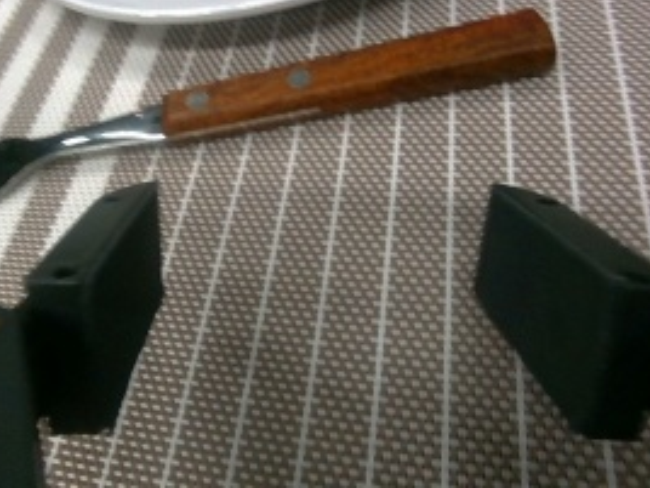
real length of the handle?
About 3.8 in.

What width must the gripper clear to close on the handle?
About 0.5 in.

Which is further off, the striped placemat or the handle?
The handle.

